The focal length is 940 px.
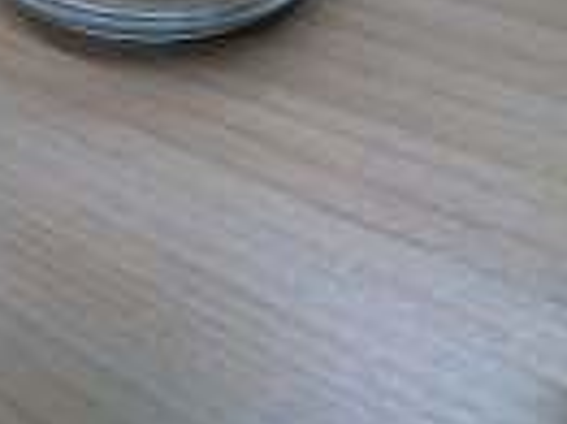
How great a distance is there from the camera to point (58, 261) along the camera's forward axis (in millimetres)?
68

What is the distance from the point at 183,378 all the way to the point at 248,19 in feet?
0.102

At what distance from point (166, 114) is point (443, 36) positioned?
0.088 ft

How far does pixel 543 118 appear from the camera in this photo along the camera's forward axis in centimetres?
8.4

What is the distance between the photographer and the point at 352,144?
79 millimetres

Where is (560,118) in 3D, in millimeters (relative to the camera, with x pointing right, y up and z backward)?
(22, 8, -84)

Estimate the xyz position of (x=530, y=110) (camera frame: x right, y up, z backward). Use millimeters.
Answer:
(20, 9, -84)

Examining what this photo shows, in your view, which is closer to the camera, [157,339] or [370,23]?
[157,339]

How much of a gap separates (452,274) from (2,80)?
0.040 metres

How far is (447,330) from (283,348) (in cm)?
1.2

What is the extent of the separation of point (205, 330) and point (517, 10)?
45 mm

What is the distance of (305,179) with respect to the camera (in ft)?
0.250

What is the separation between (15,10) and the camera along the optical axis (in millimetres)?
82

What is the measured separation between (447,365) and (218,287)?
0.66 inches

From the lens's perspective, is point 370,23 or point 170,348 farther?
point 370,23

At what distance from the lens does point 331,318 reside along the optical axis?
69mm

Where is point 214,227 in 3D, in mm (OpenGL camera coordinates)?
(-6, -1, -72)

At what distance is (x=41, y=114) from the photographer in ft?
0.249

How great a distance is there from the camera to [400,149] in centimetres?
7.9

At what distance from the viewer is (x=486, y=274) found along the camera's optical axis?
0.241 ft
